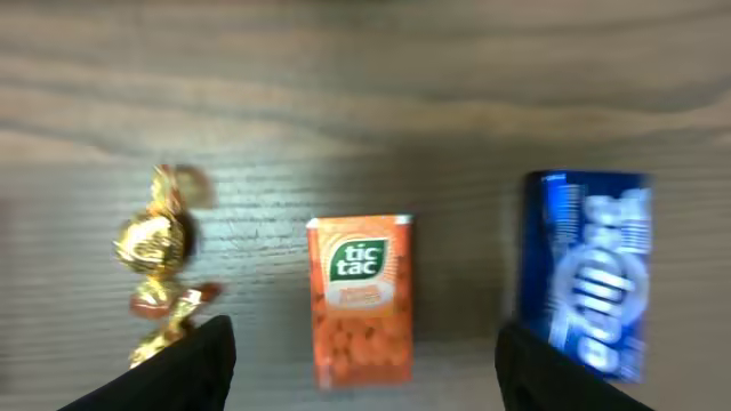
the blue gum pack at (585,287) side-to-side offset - right: 79 millimeters
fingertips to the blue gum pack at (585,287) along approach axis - 39 millimeters
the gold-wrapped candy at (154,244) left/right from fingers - left: 80 millimeters
